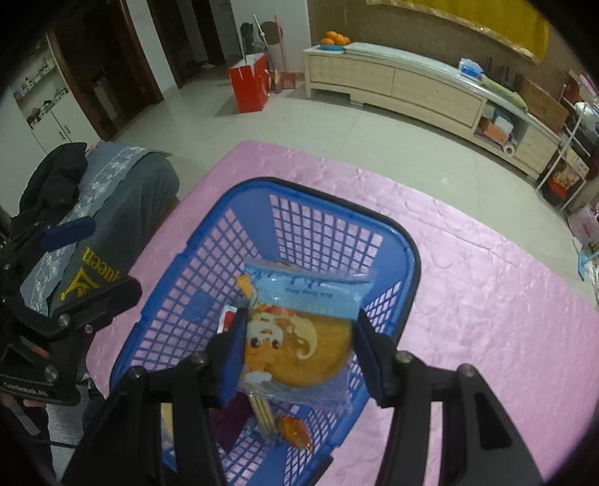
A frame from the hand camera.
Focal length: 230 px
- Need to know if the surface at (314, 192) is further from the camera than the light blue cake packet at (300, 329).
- yes
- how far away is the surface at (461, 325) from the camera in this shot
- about 9.4 inches
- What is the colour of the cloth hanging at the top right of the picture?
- Golden yellow.
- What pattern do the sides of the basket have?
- The sides of the basket have a grid of small openings.
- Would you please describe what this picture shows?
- The picture shows black gripper jaws holding a packaged snack over a blue plastic basket on a pink-covered surface, in a room with a long low cabinet against the wall.
